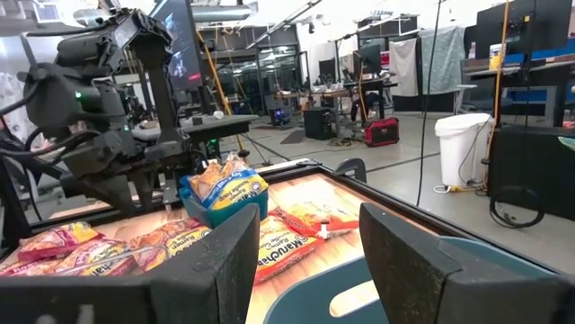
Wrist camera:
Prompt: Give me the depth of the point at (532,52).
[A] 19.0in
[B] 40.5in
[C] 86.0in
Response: [C] 86.0in

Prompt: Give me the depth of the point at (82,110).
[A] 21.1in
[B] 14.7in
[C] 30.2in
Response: [B] 14.7in

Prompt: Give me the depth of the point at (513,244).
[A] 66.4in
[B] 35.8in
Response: [A] 66.4in

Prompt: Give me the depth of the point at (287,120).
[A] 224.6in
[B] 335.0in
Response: [A] 224.6in

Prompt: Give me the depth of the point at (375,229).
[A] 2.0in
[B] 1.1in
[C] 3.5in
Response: [C] 3.5in

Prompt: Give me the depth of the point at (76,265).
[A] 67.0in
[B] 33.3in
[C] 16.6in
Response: [C] 16.6in

